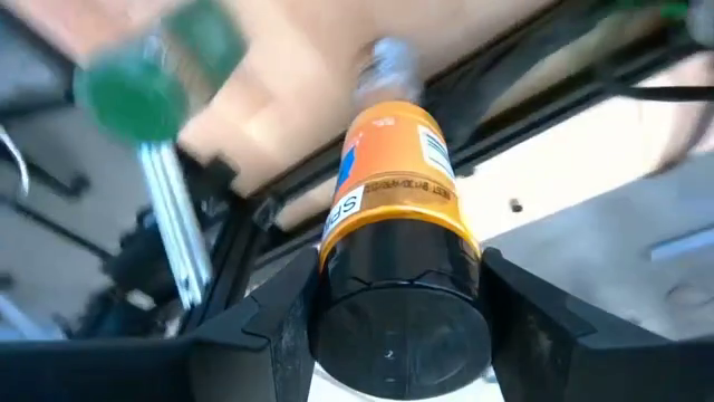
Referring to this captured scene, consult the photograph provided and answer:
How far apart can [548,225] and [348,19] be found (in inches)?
10.64

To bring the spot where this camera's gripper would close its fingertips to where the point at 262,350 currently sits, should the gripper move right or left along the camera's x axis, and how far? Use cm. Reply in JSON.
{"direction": "left", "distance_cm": 2.6}

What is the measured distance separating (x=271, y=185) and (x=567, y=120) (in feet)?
0.82

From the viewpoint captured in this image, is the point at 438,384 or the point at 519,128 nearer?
the point at 438,384

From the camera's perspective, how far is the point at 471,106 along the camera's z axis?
0.23 m

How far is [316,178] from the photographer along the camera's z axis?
0.993 feet

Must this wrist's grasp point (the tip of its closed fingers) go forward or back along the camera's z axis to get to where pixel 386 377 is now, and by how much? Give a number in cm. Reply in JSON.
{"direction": "back", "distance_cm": 2.1}

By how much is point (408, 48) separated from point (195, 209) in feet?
0.70

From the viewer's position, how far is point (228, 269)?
10.97 inches

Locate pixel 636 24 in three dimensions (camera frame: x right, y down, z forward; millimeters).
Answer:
(175, -115, 230)

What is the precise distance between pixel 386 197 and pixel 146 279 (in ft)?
1.41

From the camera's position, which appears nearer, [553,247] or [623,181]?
[623,181]

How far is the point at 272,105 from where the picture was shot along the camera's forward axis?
0.914ft

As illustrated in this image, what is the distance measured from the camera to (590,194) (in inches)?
13.02

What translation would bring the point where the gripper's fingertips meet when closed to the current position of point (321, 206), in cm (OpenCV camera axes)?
(-5.0, -1.5, 23.2)

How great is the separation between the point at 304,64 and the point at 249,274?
0.17 meters

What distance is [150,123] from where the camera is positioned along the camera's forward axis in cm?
17.2

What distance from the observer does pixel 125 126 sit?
6.81 inches

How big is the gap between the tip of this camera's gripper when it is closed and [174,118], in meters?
0.13

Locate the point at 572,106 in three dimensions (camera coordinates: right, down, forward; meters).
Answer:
(0.147, -0.068, 0.252)

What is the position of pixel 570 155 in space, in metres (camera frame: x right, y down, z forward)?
(0.175, -0.040, 0.303)

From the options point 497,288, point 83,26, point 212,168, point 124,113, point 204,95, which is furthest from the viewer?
point 212,168

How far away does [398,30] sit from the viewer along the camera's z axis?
0.784ft

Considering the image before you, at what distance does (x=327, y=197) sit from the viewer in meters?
0.33

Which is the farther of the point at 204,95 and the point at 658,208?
the point at 658,208

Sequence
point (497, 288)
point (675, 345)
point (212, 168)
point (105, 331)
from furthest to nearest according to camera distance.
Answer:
point (105, 331), point (212, 168), point (497, 288), point (675, 345)

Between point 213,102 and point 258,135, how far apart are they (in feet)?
0.14
